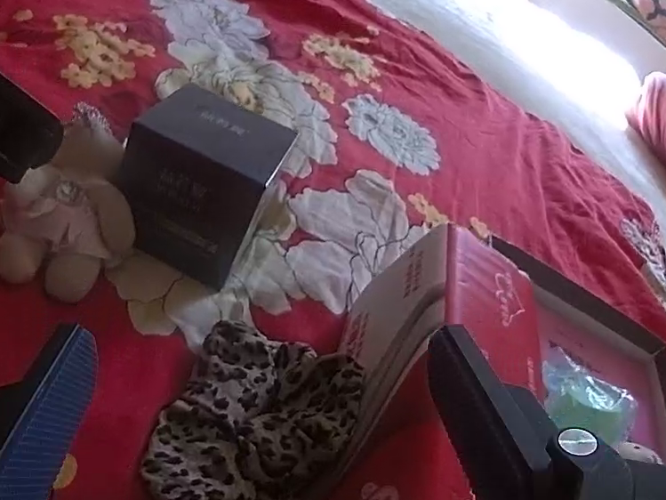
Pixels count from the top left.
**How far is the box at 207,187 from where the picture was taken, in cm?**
26.7 centimetres.

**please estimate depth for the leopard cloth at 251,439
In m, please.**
0.204 metres.

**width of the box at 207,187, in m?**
0.074 metres.

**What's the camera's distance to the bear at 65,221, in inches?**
9.8 inches.

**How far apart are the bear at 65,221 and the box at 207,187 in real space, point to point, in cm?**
7.1 centimetres.

